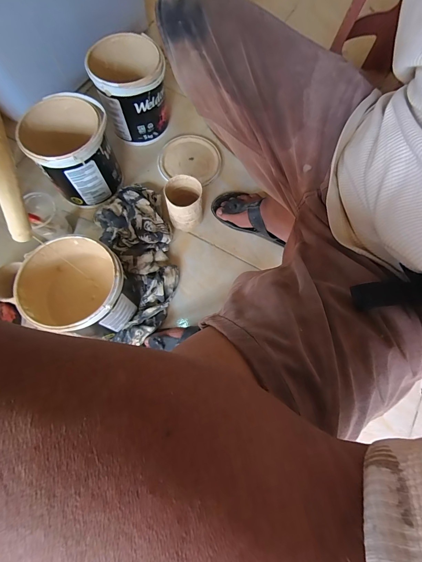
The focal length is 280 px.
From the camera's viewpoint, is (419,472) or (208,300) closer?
(419,472)

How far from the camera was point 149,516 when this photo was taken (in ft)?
0.250

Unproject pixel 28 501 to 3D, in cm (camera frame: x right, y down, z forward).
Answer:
(-5.0, 6.0, 7.5)

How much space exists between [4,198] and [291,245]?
390 millimetres

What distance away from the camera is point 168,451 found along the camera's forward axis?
8.6 centimetres

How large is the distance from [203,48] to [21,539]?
537mm

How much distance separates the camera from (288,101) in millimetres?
397

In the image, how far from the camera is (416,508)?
8.6cm

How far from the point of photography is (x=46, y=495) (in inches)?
2.99

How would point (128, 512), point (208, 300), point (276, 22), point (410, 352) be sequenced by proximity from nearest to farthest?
point (128, 512), point (410, 352), point (276, 22), point (208, 300)

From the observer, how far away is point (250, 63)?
0.403 meters

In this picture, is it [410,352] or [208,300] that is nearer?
[410,352]

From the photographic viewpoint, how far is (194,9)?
1.318ft

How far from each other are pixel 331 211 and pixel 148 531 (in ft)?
1.147

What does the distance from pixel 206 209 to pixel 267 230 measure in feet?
0.600

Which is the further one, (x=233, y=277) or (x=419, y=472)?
(x=233, y=277)

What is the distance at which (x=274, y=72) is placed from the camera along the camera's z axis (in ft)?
1.311

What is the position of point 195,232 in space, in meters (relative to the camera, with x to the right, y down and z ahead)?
(-0.041, -0.129, 0.731)

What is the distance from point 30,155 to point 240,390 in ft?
2.231

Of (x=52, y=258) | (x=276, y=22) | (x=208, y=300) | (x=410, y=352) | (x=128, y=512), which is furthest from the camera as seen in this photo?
(x=208, y=300)

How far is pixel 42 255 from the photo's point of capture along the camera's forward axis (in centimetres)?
52.9

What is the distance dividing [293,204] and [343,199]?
12.2 centimetres

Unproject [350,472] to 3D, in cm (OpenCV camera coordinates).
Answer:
(5.6, 7.7, 11.1)
